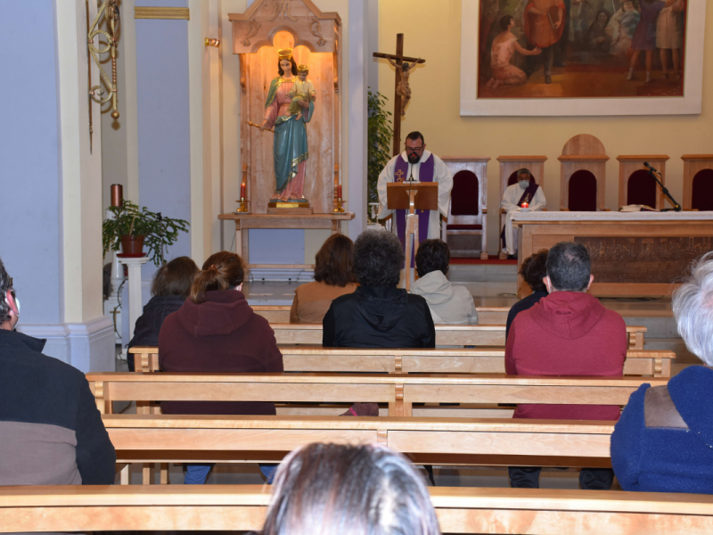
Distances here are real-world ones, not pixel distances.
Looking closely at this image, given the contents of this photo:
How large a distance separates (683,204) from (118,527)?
11250mm

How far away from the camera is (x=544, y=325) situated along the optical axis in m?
2.70

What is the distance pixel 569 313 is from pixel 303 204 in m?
6.15

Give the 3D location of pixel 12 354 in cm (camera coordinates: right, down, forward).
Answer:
(-82, 21, 173)

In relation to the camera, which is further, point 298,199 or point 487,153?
point 487,153

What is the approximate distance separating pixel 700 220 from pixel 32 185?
629 centimetres

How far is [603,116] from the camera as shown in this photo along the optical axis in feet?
39.1

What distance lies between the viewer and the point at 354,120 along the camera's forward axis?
8644mm

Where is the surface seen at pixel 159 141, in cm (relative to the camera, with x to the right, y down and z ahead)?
(-192, -123, 708)

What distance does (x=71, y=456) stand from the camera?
177cm

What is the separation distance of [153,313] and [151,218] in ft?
8.37

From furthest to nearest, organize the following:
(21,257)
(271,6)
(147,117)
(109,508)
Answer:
(271,6)
(147,117)
(21,257)
(109,508)

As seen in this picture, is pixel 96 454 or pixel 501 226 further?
pixel 501 226

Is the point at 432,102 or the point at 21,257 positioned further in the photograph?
the point at 432,102

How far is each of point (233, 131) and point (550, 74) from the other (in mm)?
5868

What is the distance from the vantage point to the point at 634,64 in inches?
463

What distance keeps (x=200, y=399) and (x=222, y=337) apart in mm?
404

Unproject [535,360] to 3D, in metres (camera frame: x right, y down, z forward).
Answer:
(0.68, 0.35, 2.73)

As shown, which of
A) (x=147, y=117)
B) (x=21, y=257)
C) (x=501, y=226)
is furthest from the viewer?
(x=501, y=226)

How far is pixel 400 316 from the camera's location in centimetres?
334

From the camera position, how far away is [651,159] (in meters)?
11.2

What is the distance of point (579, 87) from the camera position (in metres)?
11.9

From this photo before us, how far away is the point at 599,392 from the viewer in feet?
8.27
